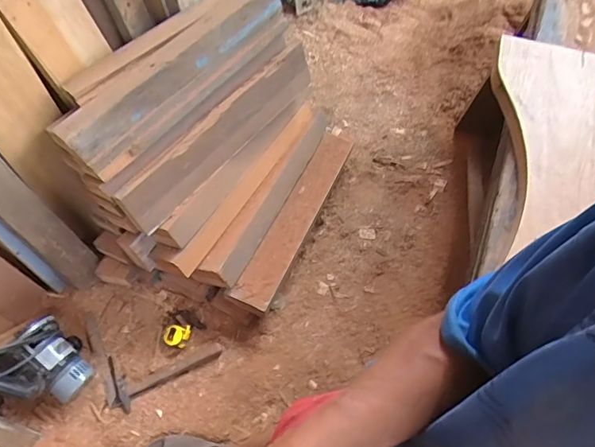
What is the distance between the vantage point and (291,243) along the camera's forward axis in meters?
1.349

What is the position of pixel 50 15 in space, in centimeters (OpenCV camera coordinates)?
(-61.4, -51.6, 114.8)

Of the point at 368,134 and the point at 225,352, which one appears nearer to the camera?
the point at 225,352

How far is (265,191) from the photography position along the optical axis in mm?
1361

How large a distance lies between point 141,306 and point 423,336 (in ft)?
3.645

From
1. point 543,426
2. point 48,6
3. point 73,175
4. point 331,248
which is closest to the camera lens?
point 543,426

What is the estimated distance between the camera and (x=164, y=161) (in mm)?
1094

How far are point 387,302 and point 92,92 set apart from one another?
99.5 centimetres

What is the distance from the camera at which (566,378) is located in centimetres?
26.1

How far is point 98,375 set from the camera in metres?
1.248

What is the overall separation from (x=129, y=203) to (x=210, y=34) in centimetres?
44.6

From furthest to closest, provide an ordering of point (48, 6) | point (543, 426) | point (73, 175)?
point (73, 175), point (48, 6), point (543, 426)

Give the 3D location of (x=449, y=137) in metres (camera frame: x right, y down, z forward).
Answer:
(0.557, -0.316, 1.717)

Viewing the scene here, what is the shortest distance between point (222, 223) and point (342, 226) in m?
0.442

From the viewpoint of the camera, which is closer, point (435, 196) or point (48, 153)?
point (48, 153)

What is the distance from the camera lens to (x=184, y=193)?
117.3cm

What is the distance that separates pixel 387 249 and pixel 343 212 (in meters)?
0.187

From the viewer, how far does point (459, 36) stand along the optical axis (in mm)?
2057

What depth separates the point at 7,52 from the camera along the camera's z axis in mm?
1094

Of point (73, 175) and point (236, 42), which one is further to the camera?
point (73, 175)

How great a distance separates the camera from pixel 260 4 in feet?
3.800

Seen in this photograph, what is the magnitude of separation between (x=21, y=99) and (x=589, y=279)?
4.179 ft

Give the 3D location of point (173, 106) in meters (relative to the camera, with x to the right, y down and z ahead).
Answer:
(-0.300, -0.284, 1.124)
